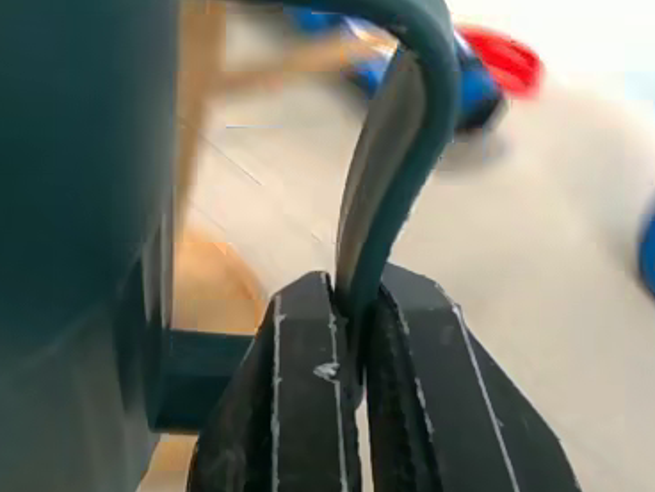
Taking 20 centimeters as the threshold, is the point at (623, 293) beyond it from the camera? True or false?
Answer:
True
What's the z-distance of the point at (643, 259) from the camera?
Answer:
29.4 centimeters
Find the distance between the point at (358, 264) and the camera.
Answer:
8.0 centimeters
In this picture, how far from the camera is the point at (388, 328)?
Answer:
7.7 centimeters
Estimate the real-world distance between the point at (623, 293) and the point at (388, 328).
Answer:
26.2 centimeters
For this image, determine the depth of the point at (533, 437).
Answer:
6.6 centimeters
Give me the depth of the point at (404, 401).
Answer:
6.9 centimeters
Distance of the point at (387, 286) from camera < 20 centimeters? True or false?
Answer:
True
